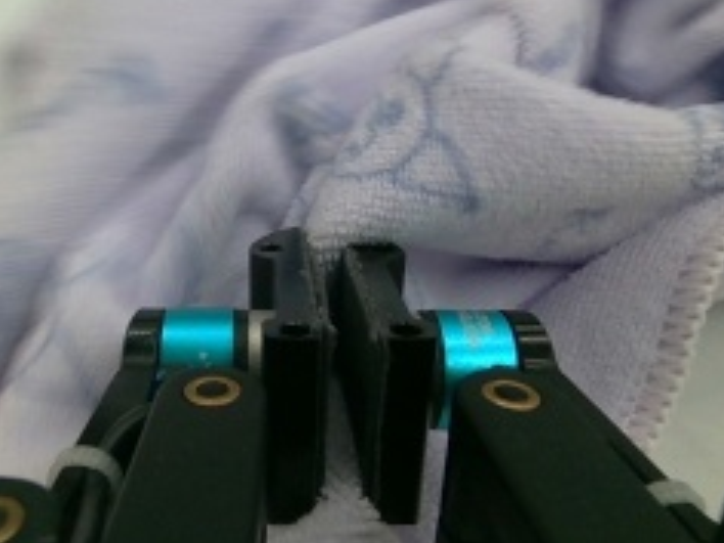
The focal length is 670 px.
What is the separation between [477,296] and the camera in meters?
0.130

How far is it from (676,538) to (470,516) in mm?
21

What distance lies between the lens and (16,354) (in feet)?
0.385

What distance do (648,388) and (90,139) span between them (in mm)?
131

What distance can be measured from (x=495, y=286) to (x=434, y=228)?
24 millimetres

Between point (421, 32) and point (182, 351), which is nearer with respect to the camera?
point (182, 351)

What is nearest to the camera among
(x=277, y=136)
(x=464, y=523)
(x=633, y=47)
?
(x=464, y=523)

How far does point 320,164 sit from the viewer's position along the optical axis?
13.3cm

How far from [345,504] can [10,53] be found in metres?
0.155

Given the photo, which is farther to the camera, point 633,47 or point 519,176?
point 633,47

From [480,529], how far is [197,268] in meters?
0.070

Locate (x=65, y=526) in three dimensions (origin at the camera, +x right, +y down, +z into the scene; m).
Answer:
(-0.026, 0.023, 0.056)

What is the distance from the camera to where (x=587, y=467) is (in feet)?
0.209

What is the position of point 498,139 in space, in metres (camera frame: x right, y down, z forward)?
(0.022, -0.022, 0.112)

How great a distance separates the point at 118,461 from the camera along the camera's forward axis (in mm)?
68

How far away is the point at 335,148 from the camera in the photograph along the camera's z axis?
0.439 ft

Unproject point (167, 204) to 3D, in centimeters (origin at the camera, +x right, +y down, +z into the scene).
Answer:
(-4.1, -1.4, 13.7)

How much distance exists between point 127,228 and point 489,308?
7.3 cm

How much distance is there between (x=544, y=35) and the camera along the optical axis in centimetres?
15.5

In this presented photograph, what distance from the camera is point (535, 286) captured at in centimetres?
13.3

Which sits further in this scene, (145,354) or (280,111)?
(280,111)

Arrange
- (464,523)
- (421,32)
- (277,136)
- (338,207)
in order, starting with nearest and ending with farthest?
(464,523) < (338,207) < (277,136) < (421,32)

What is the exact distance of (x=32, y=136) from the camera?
154mm
